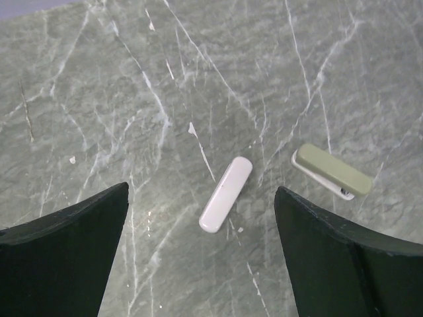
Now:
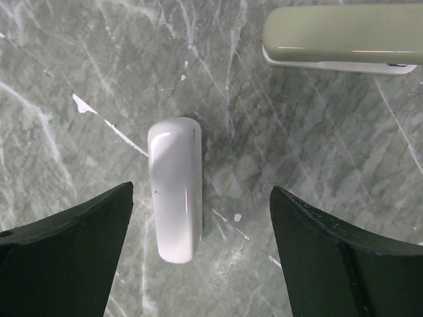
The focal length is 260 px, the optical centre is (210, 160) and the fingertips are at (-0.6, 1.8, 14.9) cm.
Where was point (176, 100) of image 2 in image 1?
[241, 154]
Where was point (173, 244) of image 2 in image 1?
[213, 217]
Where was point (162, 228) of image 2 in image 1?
[213, 206]
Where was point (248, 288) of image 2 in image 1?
[224, 277]
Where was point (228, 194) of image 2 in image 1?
[242, 214]
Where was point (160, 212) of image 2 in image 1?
[217, 197]
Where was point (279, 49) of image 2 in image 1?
[302, 158]
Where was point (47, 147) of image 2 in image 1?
[157, 137]
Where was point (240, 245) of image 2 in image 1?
[234, 247]
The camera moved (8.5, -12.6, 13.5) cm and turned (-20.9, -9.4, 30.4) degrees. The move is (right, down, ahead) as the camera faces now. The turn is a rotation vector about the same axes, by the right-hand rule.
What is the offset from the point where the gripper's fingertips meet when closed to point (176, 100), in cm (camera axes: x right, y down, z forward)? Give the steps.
Match in image 1: (241, 154)
Lens distortion: small
With the camera's turn undone = (241, 154) rotated by (20.9, 9.4, -30.4) degrees = (254, 27)
Disparity in x = 254 - 176 = 78 px
Pixels from centre = 254 - 210 = 44 px
Depth = (focal length * move right - pixels from centre * move ahead) / disparity = (260 * 8.5 - 44 * 13.5) / 78 = (2210 - 594) / 78 = 1616 / 78 = 20.7 cm
Right of the camera = (x - centre x) * depth / focal length = (176 - 210) * 20.7 / 260 = -2.7 cm
Down from the camera = (y - centre y) * depth / focal length = (100 - 160) * 20.7 / 260 = -4.8 cm
From the fingertips = (right, down, depth) - fingertips = (-2.7, -4.8, 20.7) - (-0.6, 1.8, 14.9) = (-2.1, -6.6, 5.8) cm
Between the fingers? no
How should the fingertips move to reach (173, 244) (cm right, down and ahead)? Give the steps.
Match in image 1: (213, 217)
Lens distortion: small
With the camera's turn undone = (213, 217) rotated by (20.9, 9.4, -30.4) degrees = (258, 104)
Disparity in y = 104 - 244 = -140 px
Pixels from centre = 104 - 160 = -56 px
Depth = (focal length * move down - pixels from centre * move ahead) / disparity = (260 * (-12.6) - (-56) * 13.5) / (-140) = (-3276 - (-756)) / (-140) = -2520 / (-140) = 18.0 cm
Right of the camera = (x - centre x) * depth / focal length = (173 - 210) * 18.0 / 260 = -2.6 cm
Down from the camera = (y - centre y) * depth / focal length = (244 - 160) * 18.0 / 260 = 5.8 cm
From the fingertips = (right, down, depth) - fingertips = (-2.6, 5.8, 18.0) - (-0.6, 1.8, 14.9) = (-2.0, 4.0, 3.1) cm
Between the fingers? no
